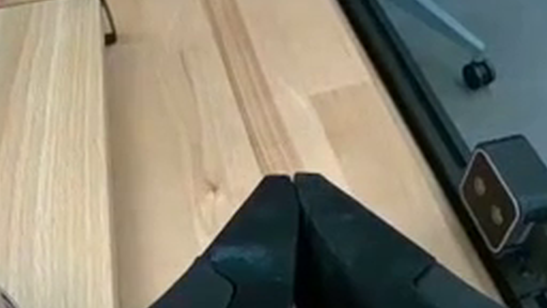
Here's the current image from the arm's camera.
(1) Along the viewing direction, how far away is pixel 167,67? Tell me briefly.
Solution: Measured from the camera, pixel 167,67 is 18.9 in away.
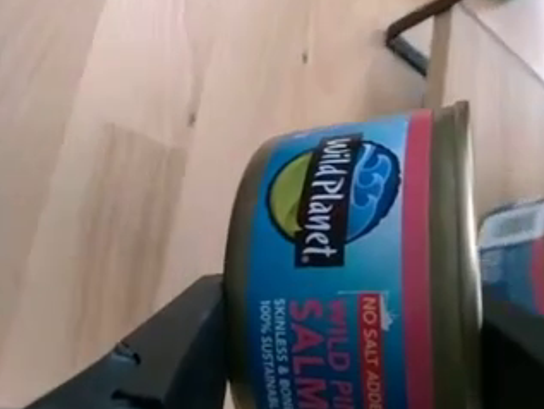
(2) Along the viewing direction, how far away is pixel 187,318? Tell me briefly.
Solution: Measured from the camera, pixel 187,318 is 3.4 in away.
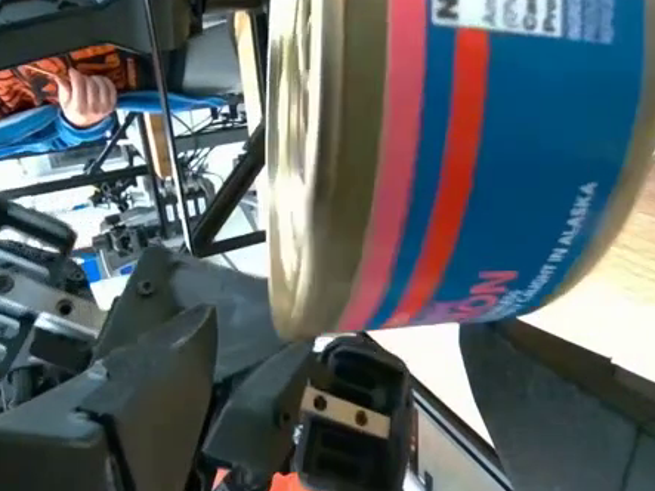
(3) Along the viewing direction, how far away is the blue tin at 496,138? Tell me briefly.
Solution: Measured from the camera, the blue tin at 496,138 is 2.7 in away.
